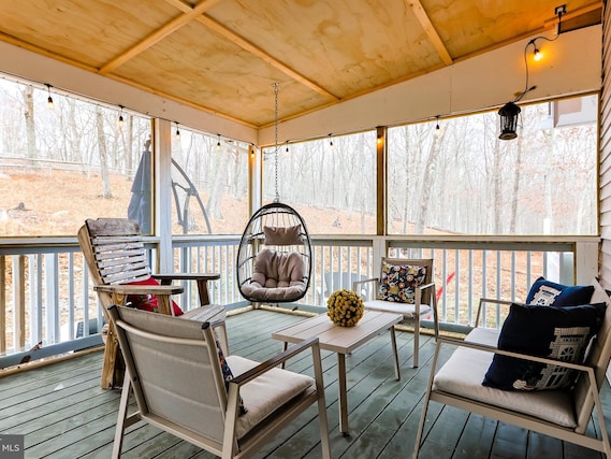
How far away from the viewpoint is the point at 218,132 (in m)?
4.56

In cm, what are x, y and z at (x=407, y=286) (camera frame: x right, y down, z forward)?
(99, 56, 340)

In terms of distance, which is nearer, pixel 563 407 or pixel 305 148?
pixel 563 407

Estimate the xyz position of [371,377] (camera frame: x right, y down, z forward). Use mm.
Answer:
(516, 1174, 2747)

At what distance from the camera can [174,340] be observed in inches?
47.0

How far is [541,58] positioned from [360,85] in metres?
1.73

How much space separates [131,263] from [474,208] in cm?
345

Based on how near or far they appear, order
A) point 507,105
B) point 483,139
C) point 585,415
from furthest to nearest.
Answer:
point 483,139
point 507,105
point 585,415

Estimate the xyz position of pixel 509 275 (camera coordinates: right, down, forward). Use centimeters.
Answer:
(215, 49, 371)

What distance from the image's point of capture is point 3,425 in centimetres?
202

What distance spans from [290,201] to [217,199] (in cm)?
105

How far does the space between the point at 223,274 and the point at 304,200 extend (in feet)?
5.13

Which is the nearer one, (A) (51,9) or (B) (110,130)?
(A) (51,9)

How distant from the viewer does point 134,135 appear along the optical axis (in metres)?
3.76

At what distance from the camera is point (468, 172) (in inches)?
150

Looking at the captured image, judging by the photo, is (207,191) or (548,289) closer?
(548,289)

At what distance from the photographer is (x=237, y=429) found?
48.5 inches

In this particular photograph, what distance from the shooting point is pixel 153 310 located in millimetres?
2630

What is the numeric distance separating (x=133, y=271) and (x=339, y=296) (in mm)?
1765

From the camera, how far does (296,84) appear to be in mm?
3934

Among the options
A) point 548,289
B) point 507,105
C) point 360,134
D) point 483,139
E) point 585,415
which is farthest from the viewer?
point 360,134

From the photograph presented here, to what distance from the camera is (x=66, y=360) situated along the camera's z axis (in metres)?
3.05

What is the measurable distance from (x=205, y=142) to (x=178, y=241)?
141 centimetres
